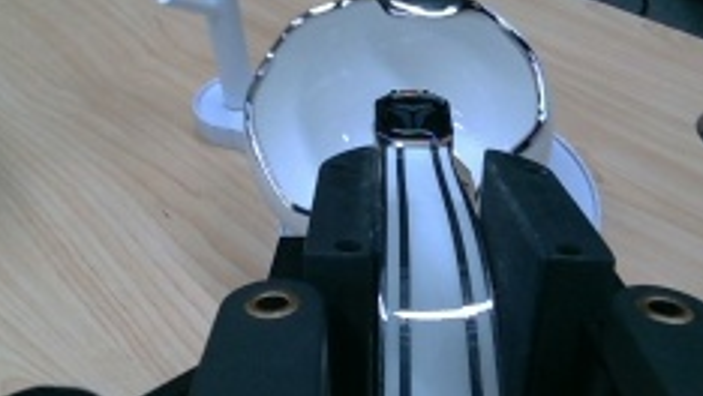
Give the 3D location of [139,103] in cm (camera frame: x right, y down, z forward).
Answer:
(-14.1, -6.4, 44.1)

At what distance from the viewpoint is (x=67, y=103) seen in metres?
0.446

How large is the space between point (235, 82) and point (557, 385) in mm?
341

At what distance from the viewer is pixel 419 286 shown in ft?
0.288

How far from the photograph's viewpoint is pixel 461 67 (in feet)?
1.039

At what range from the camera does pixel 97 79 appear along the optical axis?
0.464 m

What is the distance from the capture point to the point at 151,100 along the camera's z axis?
442 millimetres

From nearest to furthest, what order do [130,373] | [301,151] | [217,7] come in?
[130,373] → [301,151] → [217,7]

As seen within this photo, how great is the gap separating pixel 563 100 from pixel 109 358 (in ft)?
0.992

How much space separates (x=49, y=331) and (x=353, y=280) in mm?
288

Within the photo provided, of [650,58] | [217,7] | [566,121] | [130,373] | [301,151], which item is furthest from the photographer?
[650,58]

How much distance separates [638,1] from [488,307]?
71.79 inches

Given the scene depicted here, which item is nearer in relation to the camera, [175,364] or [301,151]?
[175,364]

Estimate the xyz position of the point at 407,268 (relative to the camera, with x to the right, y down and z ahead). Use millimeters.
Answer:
(8, 10, 90)

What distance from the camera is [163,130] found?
419 millimetres

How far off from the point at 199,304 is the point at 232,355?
0.884ft

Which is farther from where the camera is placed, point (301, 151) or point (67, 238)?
point (67, 238)

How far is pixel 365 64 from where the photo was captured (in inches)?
13.11

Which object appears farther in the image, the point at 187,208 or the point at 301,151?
the point at 187,208

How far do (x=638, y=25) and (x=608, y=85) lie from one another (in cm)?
8.1

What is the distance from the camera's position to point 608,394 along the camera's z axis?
7.1 cm

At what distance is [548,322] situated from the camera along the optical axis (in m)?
0.076

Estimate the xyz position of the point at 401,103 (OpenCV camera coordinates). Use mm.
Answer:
(11, -20, 140)
